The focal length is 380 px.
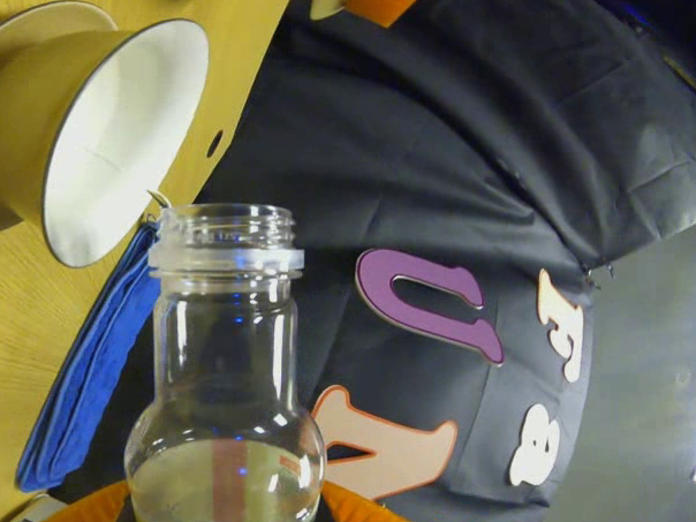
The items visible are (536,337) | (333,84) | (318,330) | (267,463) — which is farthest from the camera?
(536,337)

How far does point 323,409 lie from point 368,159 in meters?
0.614

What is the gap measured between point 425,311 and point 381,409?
227mm

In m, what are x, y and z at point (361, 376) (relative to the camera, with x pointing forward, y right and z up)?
(0.607, 0.030, -0.220)

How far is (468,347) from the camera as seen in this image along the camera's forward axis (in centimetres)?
70.7

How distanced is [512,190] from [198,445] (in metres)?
1.150

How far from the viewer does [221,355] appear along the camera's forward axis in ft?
0.278

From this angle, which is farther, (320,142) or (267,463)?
(320,142)

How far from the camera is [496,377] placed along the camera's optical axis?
776 mm

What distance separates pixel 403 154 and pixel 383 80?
0.214 metres

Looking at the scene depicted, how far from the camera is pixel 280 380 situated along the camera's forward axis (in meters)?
0.092

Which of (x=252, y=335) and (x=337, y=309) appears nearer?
(x=252, y=335)

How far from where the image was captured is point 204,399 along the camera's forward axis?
0.082 metres

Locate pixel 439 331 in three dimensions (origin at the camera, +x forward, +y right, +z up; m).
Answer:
(0.683, 0.181, -0.143)

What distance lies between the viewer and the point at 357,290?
0.681 m

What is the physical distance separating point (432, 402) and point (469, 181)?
0.633 metres

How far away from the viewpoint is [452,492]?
595 millimetres

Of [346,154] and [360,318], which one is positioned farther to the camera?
[346,154]

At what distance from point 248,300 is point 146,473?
0.201 feet

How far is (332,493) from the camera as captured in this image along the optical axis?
0.353ft

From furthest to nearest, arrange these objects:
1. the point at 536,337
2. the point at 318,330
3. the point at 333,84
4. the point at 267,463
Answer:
the point at 536,337 → the point at 333,84 → the point at 318,330 → the point at 267,463

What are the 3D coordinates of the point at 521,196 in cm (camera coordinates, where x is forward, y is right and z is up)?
(104.9, 55.7, 24.2)

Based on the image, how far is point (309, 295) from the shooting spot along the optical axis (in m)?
0.642
